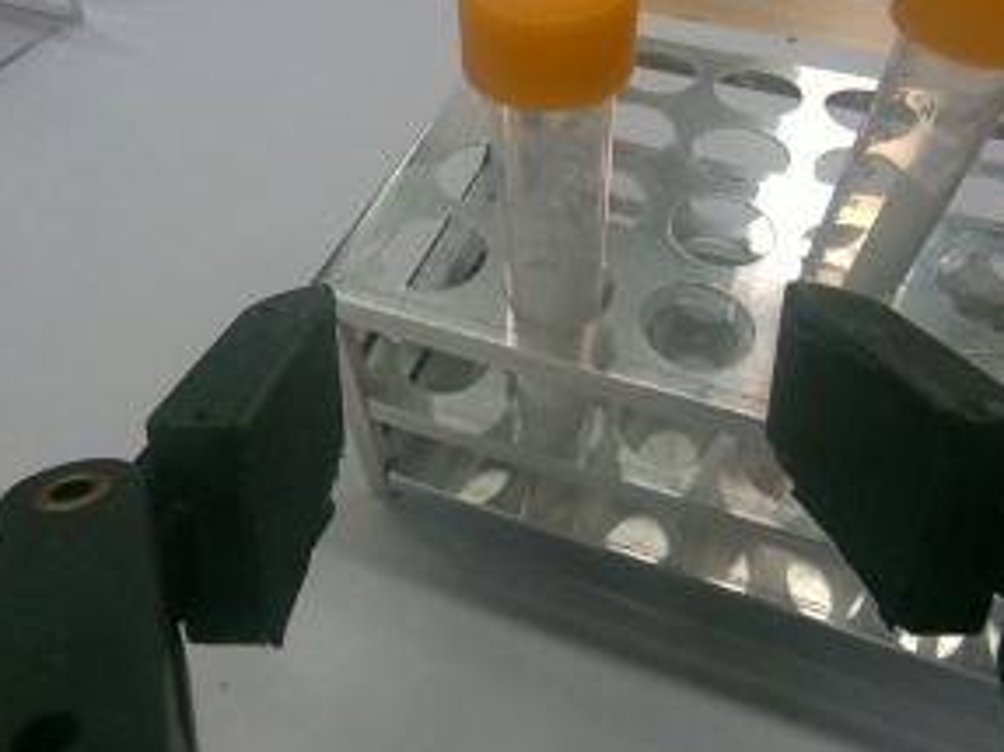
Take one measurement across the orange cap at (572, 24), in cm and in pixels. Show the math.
True span ≈ 2.0 cm
Endpoints: (460, 24), (634, 24)
Apparent span = 634 − 460 = 174 px
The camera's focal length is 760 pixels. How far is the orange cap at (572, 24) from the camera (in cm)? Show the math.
Depth = focal length × true span / apparent span = 760 × 2.0 / 174 = 8.7 cm
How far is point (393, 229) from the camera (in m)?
0.140
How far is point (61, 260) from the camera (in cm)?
24.0
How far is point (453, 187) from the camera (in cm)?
15.7
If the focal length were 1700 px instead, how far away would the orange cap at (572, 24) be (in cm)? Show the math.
Depth = focal length × true span / apparent span = 1700 × 2.0 / 174 = 19.5 cm
